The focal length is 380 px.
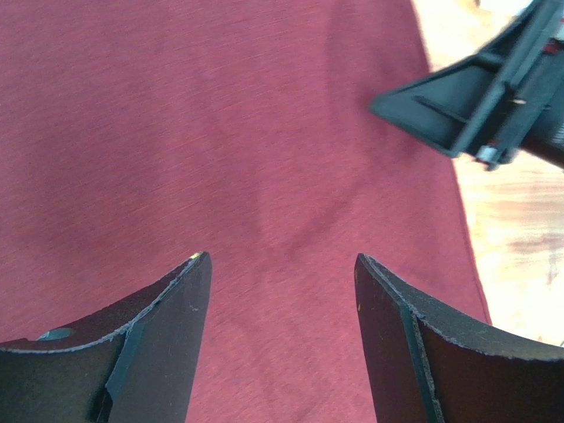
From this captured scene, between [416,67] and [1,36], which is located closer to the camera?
[1,36]

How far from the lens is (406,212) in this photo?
1.182 feet

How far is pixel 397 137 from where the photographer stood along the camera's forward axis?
0.351m

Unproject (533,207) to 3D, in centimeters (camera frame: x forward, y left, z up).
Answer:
(52.3, -35.0, 0.6)

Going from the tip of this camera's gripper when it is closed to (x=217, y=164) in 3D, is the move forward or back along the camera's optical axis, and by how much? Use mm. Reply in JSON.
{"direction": "forward", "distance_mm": 99}

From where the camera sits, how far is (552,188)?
1.834ft

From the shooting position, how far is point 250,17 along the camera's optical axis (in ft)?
0.850

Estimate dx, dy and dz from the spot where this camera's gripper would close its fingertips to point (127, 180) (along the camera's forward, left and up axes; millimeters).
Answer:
(67, 88, 38)

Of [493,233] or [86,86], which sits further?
[493,233]

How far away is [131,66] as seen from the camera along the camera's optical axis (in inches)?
8.49

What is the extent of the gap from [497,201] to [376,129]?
0.230 m

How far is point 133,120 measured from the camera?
21.7cm

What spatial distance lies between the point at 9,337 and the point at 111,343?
0.163m

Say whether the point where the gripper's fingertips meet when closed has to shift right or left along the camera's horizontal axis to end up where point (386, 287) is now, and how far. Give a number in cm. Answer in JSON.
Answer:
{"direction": "right", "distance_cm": 2.9}

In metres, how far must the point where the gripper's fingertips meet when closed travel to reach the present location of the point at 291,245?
0.134

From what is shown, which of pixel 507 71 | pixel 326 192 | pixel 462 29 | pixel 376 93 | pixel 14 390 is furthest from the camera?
pixel 462 29

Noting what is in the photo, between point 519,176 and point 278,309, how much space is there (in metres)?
0.401

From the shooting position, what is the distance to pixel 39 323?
193 millimetres

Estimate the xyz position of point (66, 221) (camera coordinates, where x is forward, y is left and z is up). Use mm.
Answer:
(199, 113, -5)

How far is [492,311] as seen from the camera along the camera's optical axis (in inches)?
18.10

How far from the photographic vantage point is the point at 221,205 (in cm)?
25.0

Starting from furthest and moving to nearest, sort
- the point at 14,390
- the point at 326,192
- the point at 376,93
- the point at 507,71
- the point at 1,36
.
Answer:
the point at 376,93, the point at 326,192, the point at 507,71, the point at 1,36, the point at 14,390

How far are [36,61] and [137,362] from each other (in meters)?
0.181

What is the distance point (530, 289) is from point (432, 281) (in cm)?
23.9

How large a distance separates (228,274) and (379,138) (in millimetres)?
182

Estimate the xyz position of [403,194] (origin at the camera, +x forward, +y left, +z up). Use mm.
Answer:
(359, -115, 16)

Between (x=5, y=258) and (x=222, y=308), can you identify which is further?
(x=222, y=308)
